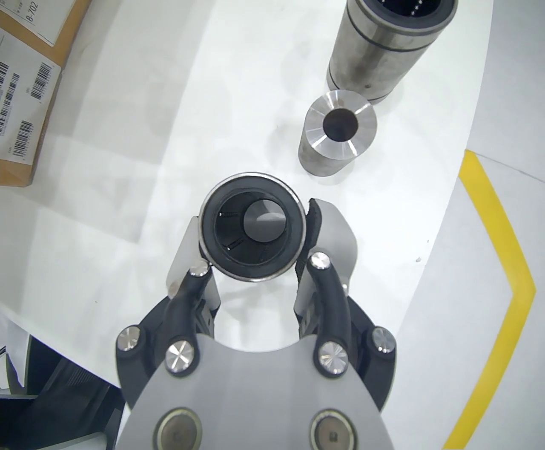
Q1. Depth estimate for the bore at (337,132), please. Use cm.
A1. Approximately 11cm

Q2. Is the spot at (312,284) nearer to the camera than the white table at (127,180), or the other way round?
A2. The spot at (312,284)

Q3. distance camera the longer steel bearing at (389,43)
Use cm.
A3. Approximately 9cm

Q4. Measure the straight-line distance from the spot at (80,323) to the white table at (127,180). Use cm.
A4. Approximately 15cm

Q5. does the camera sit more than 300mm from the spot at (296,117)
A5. No

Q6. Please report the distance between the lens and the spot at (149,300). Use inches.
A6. Approximately 7in

